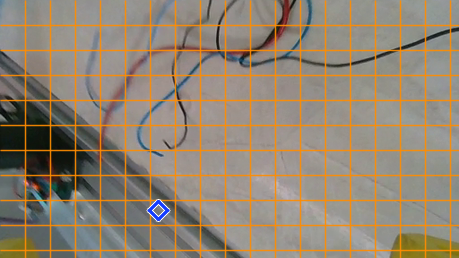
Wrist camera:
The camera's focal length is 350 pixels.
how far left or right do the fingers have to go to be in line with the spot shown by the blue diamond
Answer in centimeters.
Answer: 4.7 cm to the left to line up with the spot shown by the blue diamond.
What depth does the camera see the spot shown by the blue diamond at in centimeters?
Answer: Approximately 32.0 cm.
